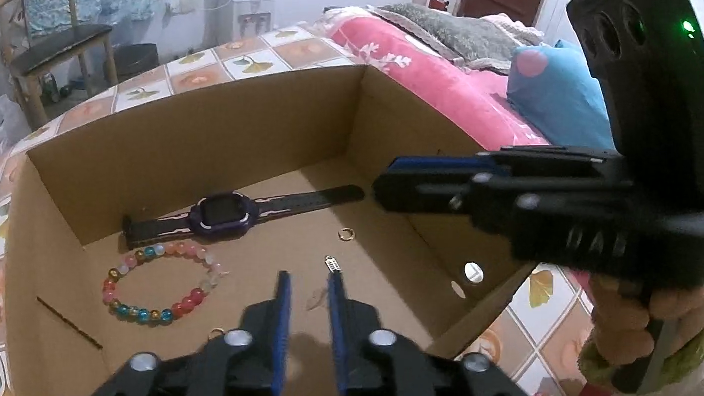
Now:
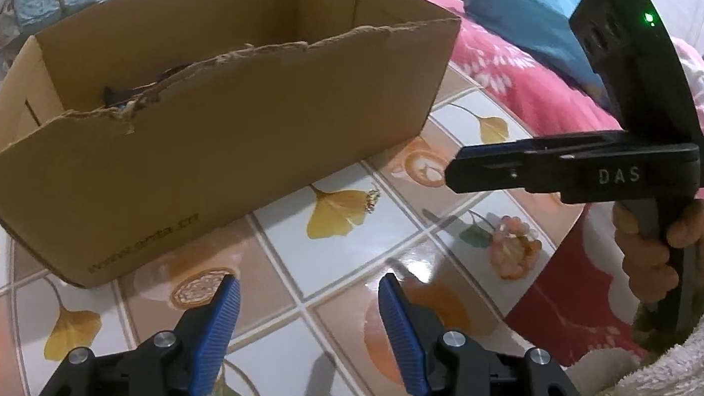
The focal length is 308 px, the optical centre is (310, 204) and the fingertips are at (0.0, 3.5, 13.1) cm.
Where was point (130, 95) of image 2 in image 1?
[157, 232]
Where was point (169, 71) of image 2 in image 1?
[205, 203]
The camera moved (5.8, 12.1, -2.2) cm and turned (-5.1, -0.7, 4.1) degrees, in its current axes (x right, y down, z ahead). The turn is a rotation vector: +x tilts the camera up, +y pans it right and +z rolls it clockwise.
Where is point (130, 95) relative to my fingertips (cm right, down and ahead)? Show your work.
Same point in image 1: (157, 232)
Lens distortion: too large to triangulate
Depth by eye ≈ 26.0 cm
Right of the camera ≈ -18.3 cm
Down from the camera ≈ -11.1 cm
Offset = (right, down, depth) − fingertips = (-18.3, -11.1, 26.0) − (0.0, 3.5, 13.1) = (-18.3, -14.6, 12.9) cm
Would closing now pinch that exact spot? no
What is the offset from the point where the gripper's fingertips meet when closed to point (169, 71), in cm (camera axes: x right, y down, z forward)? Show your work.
Same point in image 1: (205, 203)
Lens distortion: too large to triangulate
Depth by eye ≈ 27.4 cm
Right of the camera ≈ -14.6 cm
Down from the camera ≈ -13.9 cm
Offset = (right, down, depth) − fingertips = (-14.6, -13.9, 27.4) − (0.0, 3.5, 13.1) = (-14.6, -17.4, 14.3) cm
Would closing now pinch that exact spot? no
